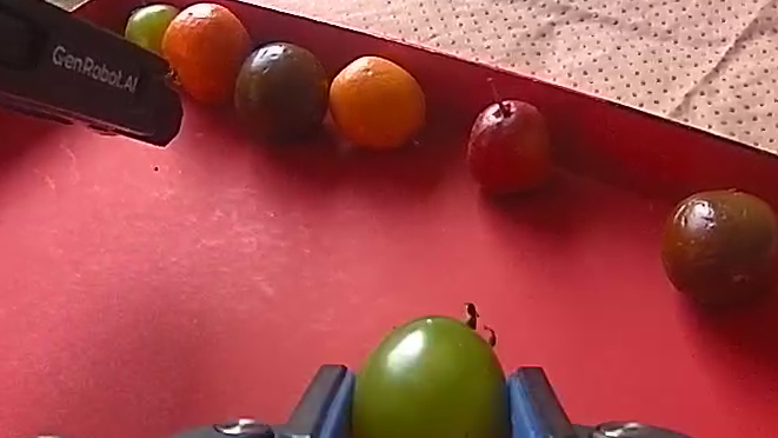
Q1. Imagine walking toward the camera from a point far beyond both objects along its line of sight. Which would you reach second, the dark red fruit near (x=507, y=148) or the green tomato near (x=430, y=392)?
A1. the green tomato

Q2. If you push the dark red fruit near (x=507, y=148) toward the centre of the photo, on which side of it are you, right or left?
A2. right

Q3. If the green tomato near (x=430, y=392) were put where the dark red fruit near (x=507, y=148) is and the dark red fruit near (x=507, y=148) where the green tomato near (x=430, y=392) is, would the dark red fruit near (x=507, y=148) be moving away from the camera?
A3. no

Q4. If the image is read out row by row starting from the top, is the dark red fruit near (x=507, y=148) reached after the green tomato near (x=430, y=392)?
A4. no

